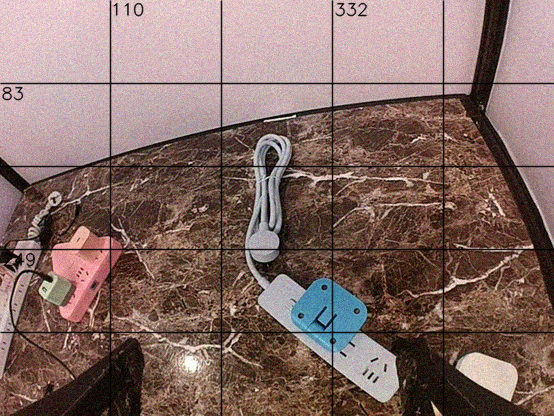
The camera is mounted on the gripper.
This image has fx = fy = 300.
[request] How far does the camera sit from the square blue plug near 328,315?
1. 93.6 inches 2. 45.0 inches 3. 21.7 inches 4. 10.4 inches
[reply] 4
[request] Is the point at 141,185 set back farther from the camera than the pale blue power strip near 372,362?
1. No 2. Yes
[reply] 2
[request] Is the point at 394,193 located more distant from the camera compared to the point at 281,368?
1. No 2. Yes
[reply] 2
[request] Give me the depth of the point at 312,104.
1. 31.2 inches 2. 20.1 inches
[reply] 2
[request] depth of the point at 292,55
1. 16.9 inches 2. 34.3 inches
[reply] 1
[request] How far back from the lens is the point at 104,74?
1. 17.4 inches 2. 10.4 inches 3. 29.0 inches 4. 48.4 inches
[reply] 1
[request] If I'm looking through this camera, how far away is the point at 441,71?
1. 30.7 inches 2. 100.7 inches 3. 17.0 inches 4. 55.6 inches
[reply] 3
